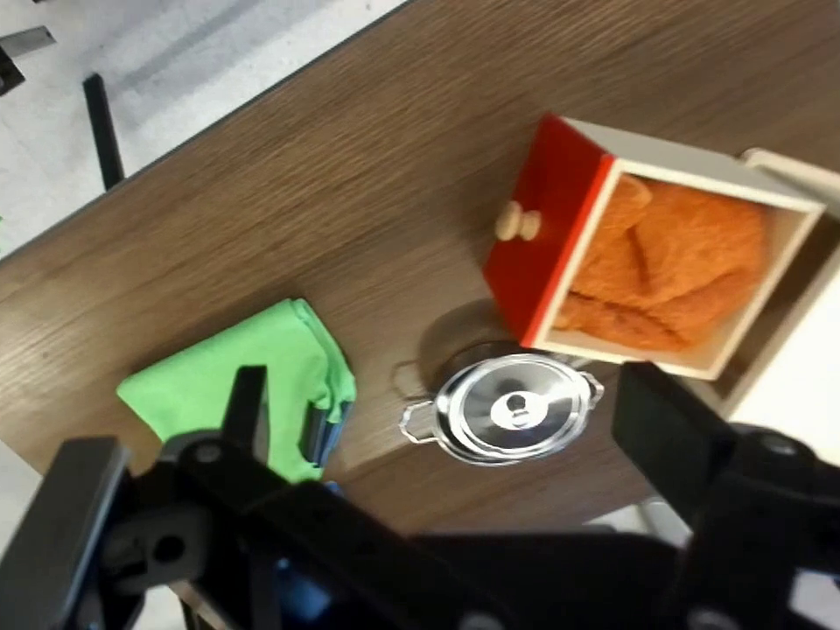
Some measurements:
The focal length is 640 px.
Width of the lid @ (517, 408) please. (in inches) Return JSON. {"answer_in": 4.1}
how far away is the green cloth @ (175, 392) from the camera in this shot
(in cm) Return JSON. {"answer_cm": 46.9}
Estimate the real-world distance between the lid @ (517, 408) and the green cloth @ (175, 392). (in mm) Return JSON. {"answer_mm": 250}
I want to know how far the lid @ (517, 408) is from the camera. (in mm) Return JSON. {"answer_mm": 469}
